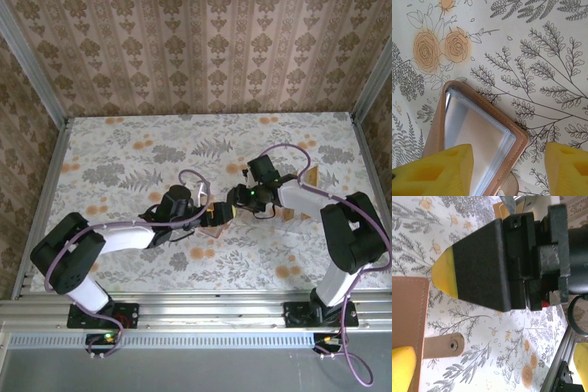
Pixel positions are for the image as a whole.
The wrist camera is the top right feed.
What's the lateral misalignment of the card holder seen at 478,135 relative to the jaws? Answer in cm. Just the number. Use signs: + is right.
-2.3
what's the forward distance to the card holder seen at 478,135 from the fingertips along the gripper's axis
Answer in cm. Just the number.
4.1
